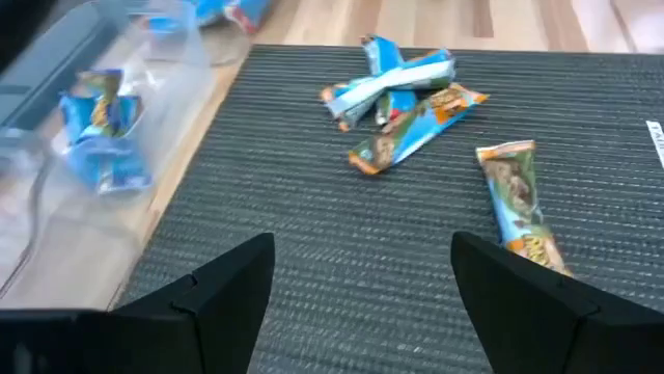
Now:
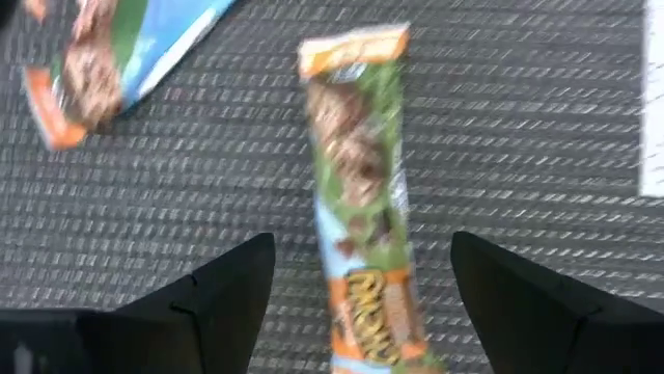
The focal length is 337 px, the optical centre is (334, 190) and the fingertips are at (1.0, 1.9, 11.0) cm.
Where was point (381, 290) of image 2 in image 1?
[543, 244]
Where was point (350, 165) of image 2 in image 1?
[515, 190]
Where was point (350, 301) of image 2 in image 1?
[526, 249]
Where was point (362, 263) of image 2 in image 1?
[529, 232]
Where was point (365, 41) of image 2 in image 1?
[513, 145]
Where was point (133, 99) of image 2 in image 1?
[394, 162]
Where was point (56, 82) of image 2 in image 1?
[366, 150]
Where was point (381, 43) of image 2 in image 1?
[522, 145]
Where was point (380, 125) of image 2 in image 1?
[527, 176]
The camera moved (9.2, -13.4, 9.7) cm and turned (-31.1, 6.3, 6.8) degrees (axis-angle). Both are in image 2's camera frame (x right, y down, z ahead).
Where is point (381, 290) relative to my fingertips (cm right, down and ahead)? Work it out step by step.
In image 1: (543, 244)
Lens distortion: small
With the camera's turn undone = (543, 244) rotated by (31.1, -6.3, -6.8) degrees = (503, 32)
Shift in y = 32 − 290 = -258 px
Pixels from centre = 32 − 190 = -158 px
Depth = (focal length × move down − pixels from centre × move ahead) ÷ shift = (337 × (-13.4) − (-158) × 9.7) ÷ (-258) = (-4515.8 − (-1532.6)) ÷ (-258) = -2983.2 ÷ (-258) = 11.6 cm
Right of the camera = (x − centre x) × depth ÷ focal length = (381 − 334) × 11.6 ÷ 337 = 1.6 cm
Down from the camera = (y − centre y) × depth ÷ focal length = (290 − 190) × 11.6 ÷ 337 = 3.4 cm
Offset = (right, down, depth) − fingertips = (1.6, 3.4, 11.6) − (1.0, 1.9, 11.0) = (0.6, 1.5, 0.6) cm
If I closed now, would that point be between the fingertips? maybe
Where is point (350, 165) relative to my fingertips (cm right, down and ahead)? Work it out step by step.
In image 1: (515, 190)
Lens distortion: small
With the camera's turn undone = (515, 190) rotated by (31.1, -6.3, -6.8) degrees = (483, -31)
Shift in y = -31 − 165 = -196 px
Pixels from centre = -31 − 190 = -221 px
Depth = (focal length × move down − pixels from centre × move ahead) ÷ shift = (337 × (-13.4) − (-221) × 9.7) ÷ (-196) = (-4515.8 − (-2143.7)) ÷ (-196) = -2372.1 ÷ (-196) = 12.1 cm
Right of the camera = (x − centre x) × depth ÷ focal length = (350 − 334) × 12.1 ÷ 337 = 0.6 cm
Down from the camera = (y − centre y) × depth ÷ focal length = (165 − 190) × 12.1 ÷ 337 = -0.9 cm
Offset = (right, down, depth) − fingertips = (0.6, -0.9, 12.1) − (1.0, 1.9, 11.0) = (-0.4, -2.8, 1.1) cm
If I closed now, would that point be between the fingertips? no
